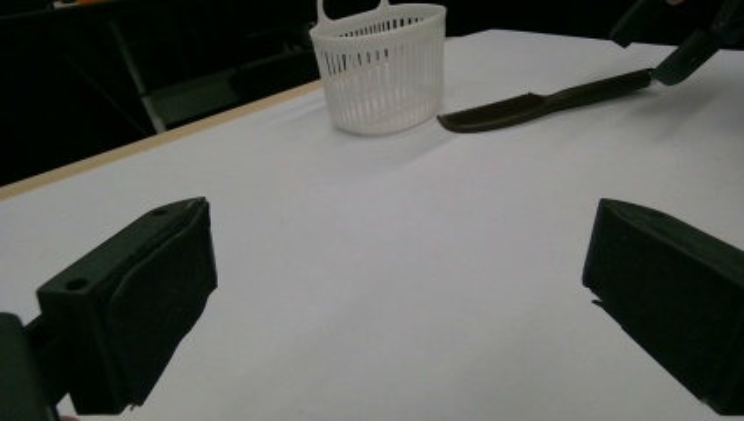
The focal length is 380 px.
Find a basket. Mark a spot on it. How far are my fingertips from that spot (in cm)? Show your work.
Where the fingertips would meet: pixel (406, 217), depth: about 11.2 cm
Basket: pixel (378, 48), depth: about 32.3 cm
Forward = object depth - fingertip depth = 32.3 - 11.2 = 21.1 cm
Right of the fingertips: about -0.5 cm
Down from the fingertips: about -14.0 cm
Total distance = sqrt(forward^2 + right^2 + down^2) = sqrt(21.1^2 + (-0.5)^2 + (-14.0)^2) = 25.3 cm
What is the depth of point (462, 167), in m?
0.313
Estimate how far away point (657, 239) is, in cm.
7.2
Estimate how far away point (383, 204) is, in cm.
28.2
